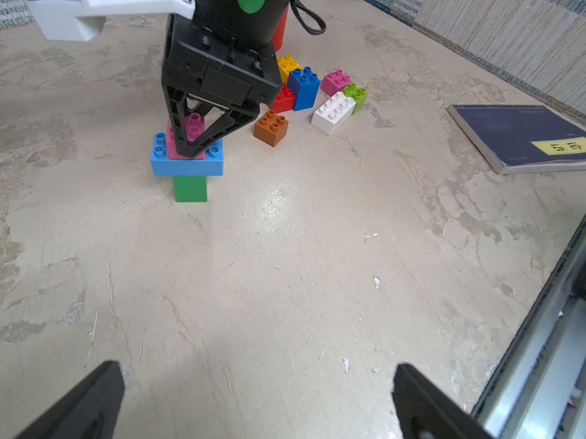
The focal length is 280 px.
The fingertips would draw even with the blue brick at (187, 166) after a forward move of 18.1 cm.
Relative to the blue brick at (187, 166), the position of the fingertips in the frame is lower.
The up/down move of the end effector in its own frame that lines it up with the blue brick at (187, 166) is 1.1 cm up.
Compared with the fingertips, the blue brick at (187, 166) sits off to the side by 6.6 cm to the left.
